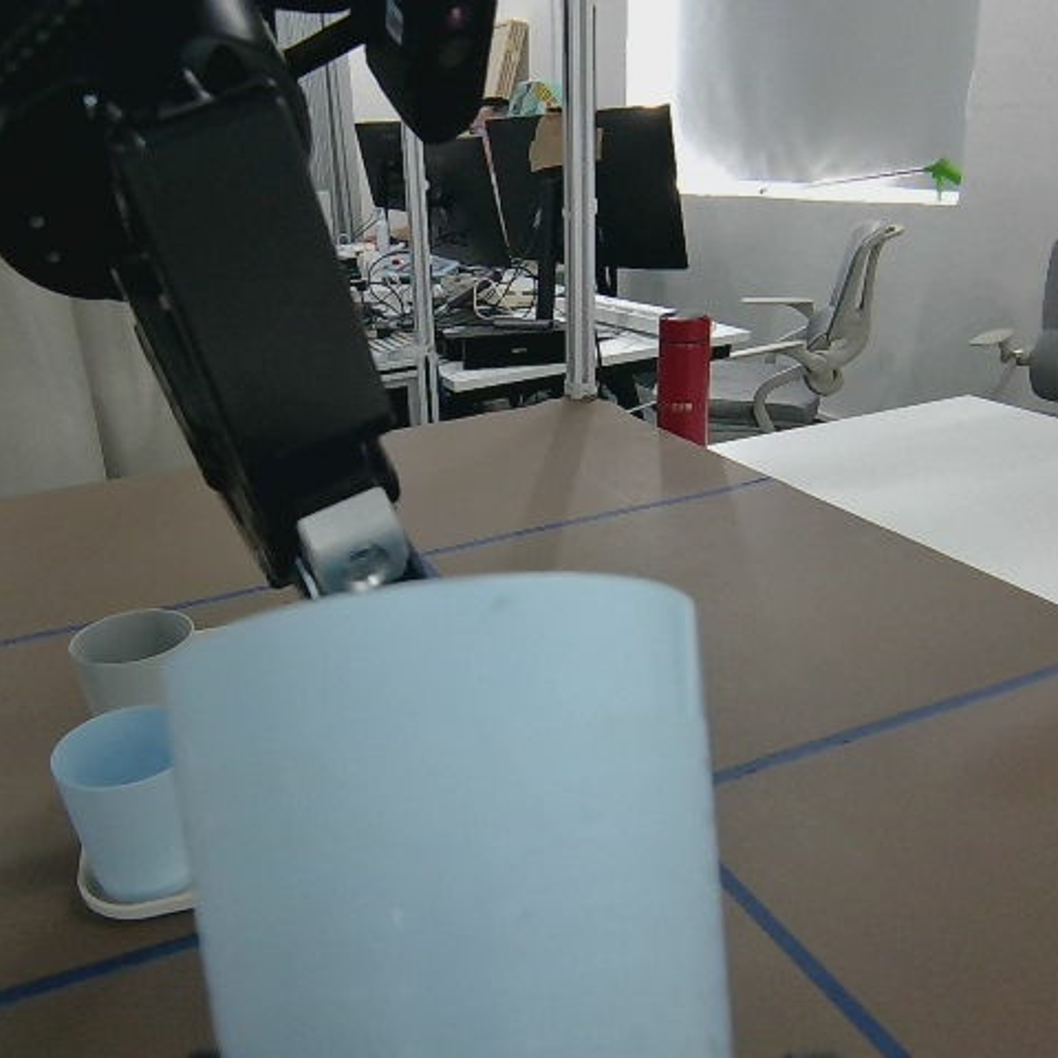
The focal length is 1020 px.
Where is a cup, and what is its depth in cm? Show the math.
Pixel: (109, 765)
Edge pixels: (104, 715), (134, 903)
Size in pixels = √((134 - 104)² + (903 - 715)²) = 190 px
True size ≈ 10.0 cm
Depth = focal length · true size / size in pixels = 1020 · 10.0 / 190 = 53.7 cm
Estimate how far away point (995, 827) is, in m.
0.551
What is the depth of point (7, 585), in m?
0.961
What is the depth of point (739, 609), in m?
0.805
